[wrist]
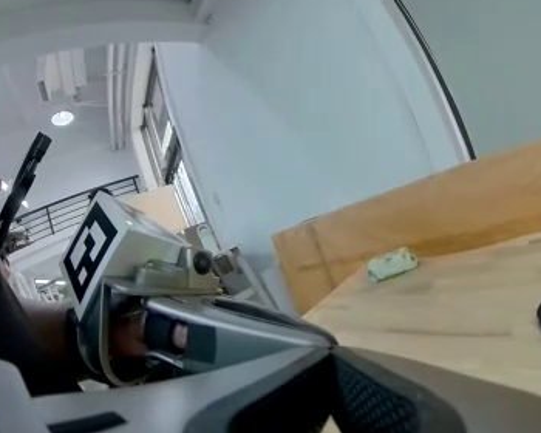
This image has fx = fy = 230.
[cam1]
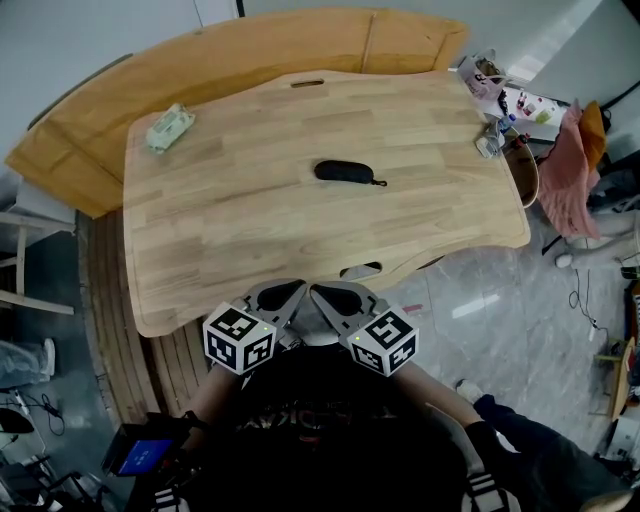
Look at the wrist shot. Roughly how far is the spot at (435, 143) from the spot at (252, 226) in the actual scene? 142.2 cm
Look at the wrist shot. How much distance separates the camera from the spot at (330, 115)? 99.0 cm
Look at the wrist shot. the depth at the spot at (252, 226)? 184.1 cm
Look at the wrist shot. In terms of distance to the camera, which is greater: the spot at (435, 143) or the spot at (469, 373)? the spot at (435, 143)
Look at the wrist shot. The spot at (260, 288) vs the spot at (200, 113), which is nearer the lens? the spot at (260, 288)
